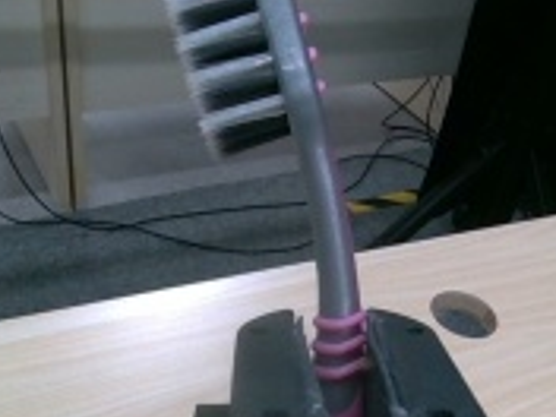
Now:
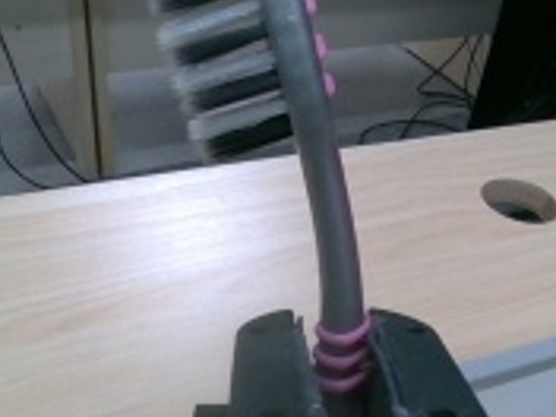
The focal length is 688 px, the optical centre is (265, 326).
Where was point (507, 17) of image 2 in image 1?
[465, 68]
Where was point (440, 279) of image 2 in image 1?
hidden
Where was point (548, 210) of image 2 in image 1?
[487, 320]
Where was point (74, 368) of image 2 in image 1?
out of view
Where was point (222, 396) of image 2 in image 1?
out of view
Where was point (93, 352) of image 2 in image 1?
out of view
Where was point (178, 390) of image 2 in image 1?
out of view
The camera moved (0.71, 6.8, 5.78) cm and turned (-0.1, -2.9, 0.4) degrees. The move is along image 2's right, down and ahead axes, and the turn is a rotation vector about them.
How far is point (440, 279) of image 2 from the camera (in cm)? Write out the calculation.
In image 1: hidden, so can't triangulate
Depth ≈ 36.3 cm
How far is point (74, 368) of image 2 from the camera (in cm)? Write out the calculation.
In image 1: out of view, so can't triangulate
Depth ≈ 29.6 cm
